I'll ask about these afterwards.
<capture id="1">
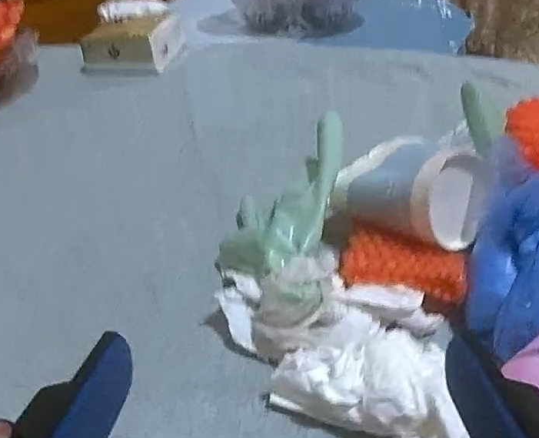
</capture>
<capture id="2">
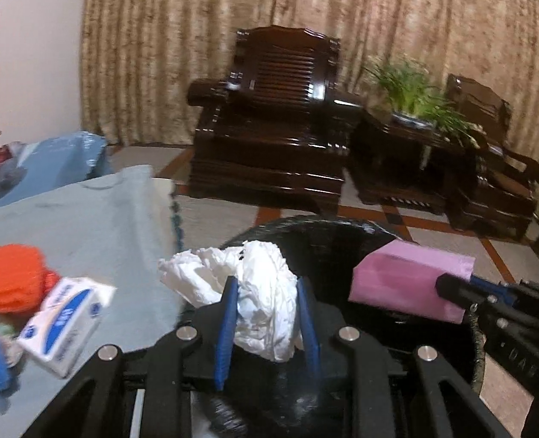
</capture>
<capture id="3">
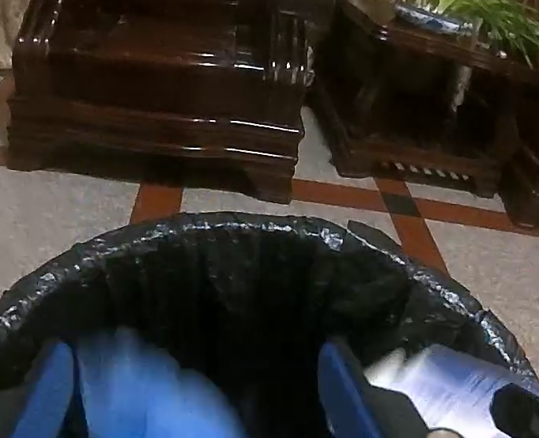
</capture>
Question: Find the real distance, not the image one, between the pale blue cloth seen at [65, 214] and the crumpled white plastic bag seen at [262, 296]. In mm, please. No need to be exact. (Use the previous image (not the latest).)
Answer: 432

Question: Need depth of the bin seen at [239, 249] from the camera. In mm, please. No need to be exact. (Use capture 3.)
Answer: 322

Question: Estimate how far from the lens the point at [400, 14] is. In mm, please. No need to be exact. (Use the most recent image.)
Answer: 1397

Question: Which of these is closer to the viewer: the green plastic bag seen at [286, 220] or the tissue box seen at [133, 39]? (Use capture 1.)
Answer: green plastic bag

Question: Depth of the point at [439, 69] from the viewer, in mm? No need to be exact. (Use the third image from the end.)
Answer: 474

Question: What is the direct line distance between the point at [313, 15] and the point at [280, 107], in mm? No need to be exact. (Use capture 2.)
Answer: 781

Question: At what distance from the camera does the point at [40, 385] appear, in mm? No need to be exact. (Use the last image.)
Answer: 89

